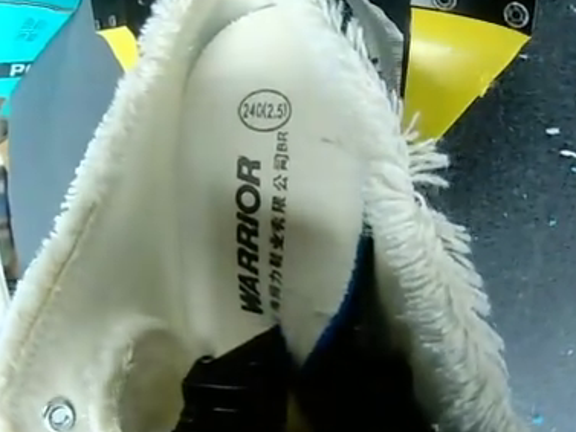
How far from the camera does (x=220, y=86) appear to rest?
0.09m

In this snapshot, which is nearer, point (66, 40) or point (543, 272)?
point (543, 272)

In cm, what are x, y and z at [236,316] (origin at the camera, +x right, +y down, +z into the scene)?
(-1.7, 3.3, 10.1)

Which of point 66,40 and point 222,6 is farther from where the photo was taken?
point 66,40

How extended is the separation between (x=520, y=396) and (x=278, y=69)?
5.28 inches

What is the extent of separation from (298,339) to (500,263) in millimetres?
66

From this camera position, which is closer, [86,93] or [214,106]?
[214,106]

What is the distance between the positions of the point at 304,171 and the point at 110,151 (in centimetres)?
5.1

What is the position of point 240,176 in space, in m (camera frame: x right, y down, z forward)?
(-0.014, -0.011, 0.092)

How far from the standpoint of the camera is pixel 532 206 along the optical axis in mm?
73

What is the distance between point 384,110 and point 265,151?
0.04m

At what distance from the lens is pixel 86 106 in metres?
0.18

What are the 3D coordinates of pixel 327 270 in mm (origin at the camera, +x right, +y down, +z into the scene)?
(11, 15, 89)

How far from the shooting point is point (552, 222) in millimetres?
70

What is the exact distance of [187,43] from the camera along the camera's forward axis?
0.08m

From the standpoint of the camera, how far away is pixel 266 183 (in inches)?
3.55

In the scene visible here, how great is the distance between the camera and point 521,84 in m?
0.07

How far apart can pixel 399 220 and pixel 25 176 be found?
393 mm

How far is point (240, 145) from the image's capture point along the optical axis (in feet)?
0.29

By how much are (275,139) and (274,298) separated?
0.05 metres

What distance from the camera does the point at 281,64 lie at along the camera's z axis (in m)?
0.08
